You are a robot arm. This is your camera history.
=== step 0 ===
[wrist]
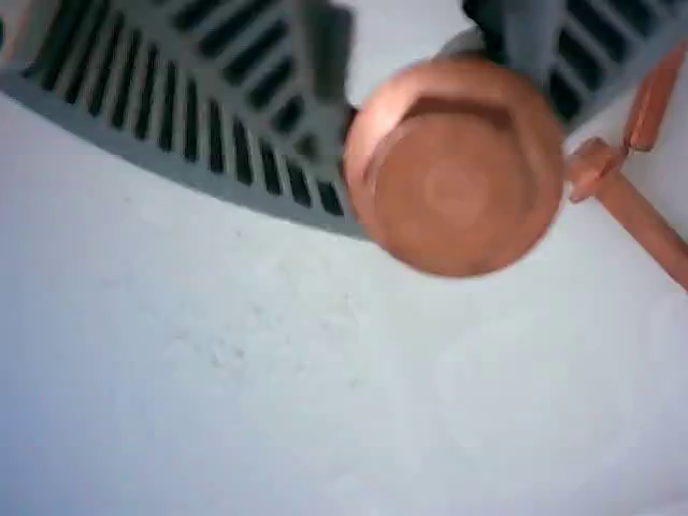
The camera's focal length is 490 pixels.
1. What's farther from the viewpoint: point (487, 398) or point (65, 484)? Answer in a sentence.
Between point (487, 398) and point (65, 484), the more distant from the lens is point (487, 398).
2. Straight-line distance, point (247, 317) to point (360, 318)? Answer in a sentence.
A string stretched from point (247, 317) to point (360, 318) would measure 68 mm.
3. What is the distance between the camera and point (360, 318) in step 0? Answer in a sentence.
The z-distance from the camera to point (360, 318) in step 0 is 297 mm.
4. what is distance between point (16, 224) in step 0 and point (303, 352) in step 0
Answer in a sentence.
A string stretched from point (16, 224) in step 0 to point (303, 352) in step 0 would measure 175 mm.
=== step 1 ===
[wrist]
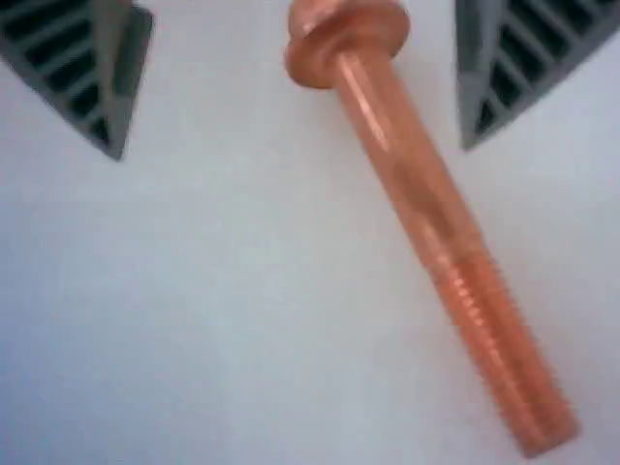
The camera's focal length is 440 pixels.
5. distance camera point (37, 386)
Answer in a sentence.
The camera depth at point (37, 386) is 183 mm.
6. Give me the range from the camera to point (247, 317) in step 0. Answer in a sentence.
Point (247, 317) in step 0 has a depth from the camera of 284 mm.
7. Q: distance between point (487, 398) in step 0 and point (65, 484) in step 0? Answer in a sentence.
Taking depth into account, point (487, 398) in step 0 and point (65, 484) in step 0 are 242 mm apart.
